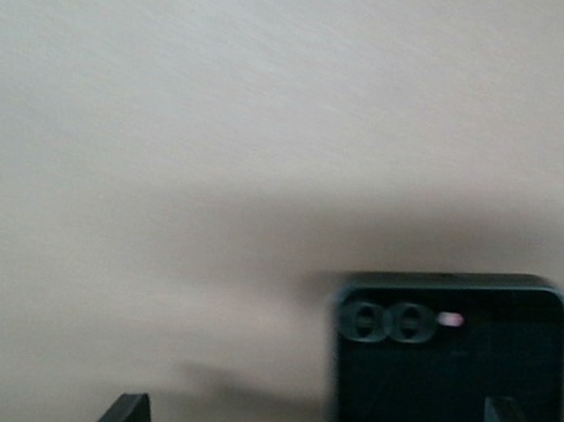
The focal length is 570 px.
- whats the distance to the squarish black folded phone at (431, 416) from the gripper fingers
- About 1.3 in straight-line.
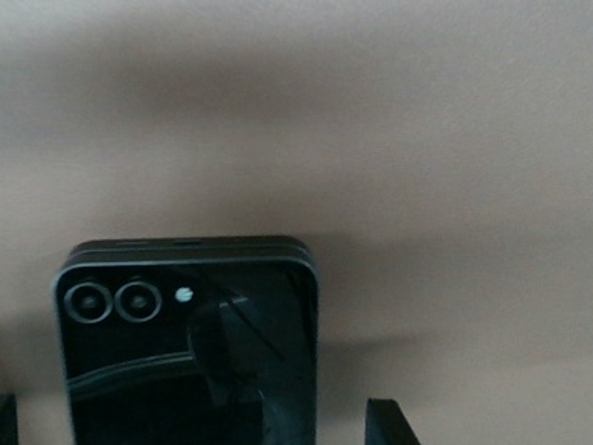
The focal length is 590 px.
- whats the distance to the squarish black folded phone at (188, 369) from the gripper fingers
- About 0.5 in straight-line.
